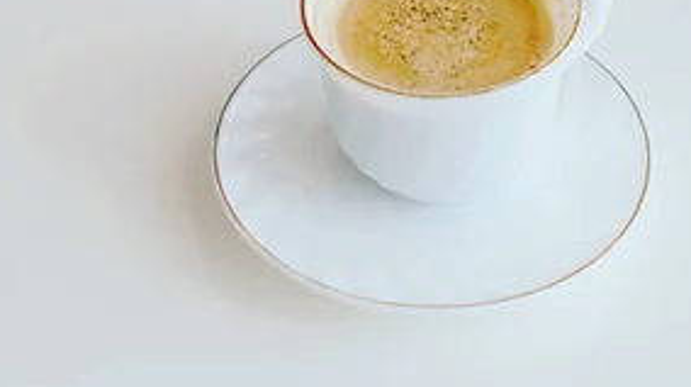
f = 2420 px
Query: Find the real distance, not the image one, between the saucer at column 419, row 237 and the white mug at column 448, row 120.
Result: around 1.6 inches
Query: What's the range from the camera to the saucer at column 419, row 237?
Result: around 28.5 inches
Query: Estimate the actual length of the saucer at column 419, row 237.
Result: around 5.0 inches
